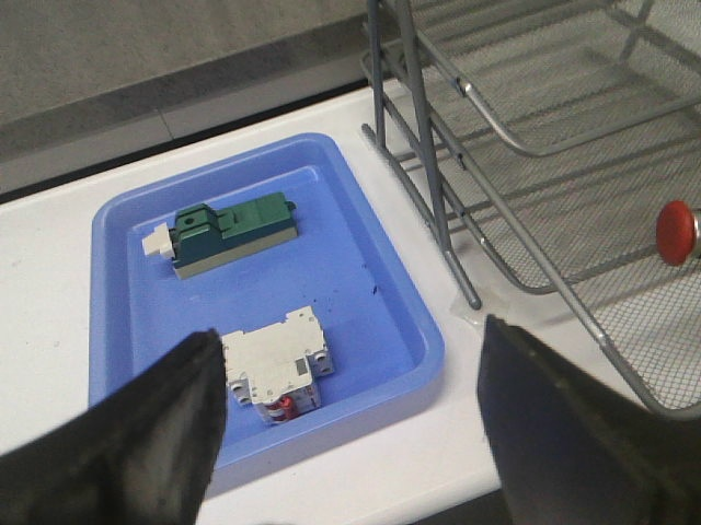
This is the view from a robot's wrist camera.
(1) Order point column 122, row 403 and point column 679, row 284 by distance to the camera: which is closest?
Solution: point column 122, row 403
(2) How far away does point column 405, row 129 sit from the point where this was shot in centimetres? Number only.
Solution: 49.6
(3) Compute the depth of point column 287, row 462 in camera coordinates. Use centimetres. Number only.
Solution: 37.4
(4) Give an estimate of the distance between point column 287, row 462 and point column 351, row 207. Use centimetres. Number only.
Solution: 23.8
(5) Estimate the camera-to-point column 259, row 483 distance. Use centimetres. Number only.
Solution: 37.4
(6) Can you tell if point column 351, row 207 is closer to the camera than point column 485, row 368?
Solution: no
